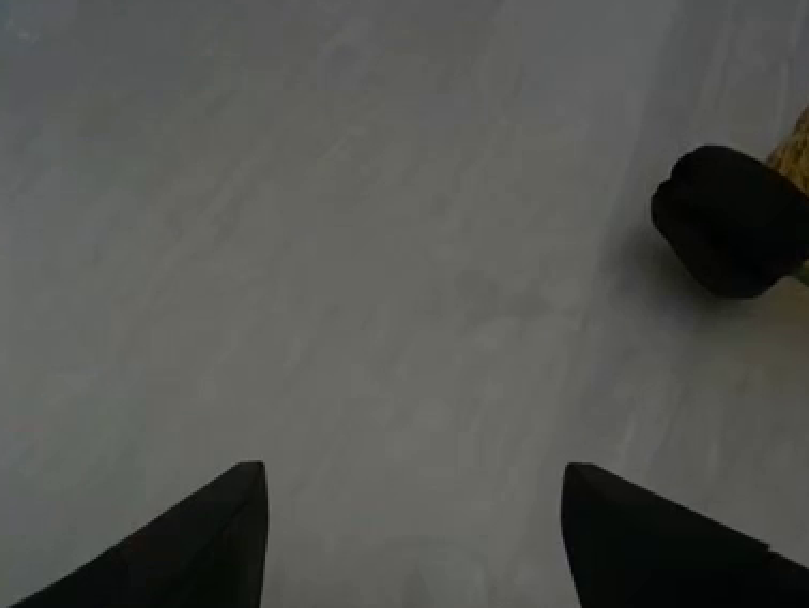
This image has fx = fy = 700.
The black tulip at column 735, row 219 is how far from the camera (cm)? No need to be exact.
Answer:
Approx. 19 cm.
Quick check: the black tulip at column 735, row 219 wider than 10 cm?
Answer:
No.
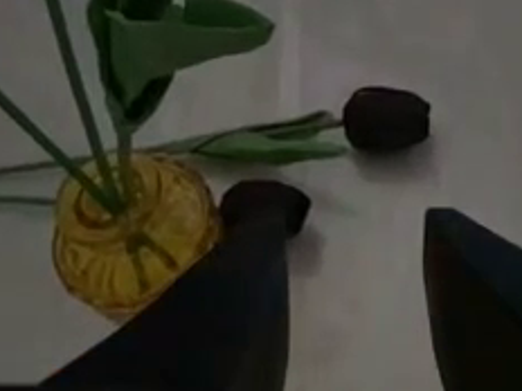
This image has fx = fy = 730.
The black bud at column 385, row 117 is how far from the camera (cm)? No need to be exact.
Answer:
Approx. 38 cm.
Quick check: the black bud at column 385, row 117 wider than 2.3 cm?
Answer:
Yes.
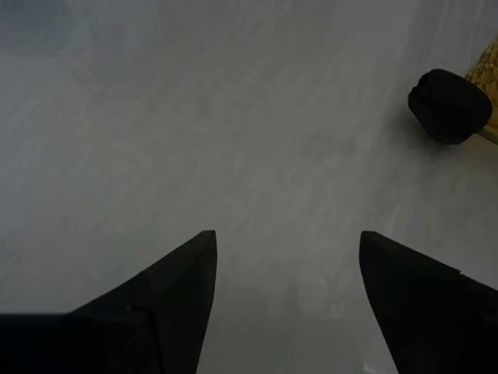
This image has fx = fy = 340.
The black tulip at column 449, row 104 is how far from the camera (cm)? No need to be exact.
Answer:
Approx. 18 cm.
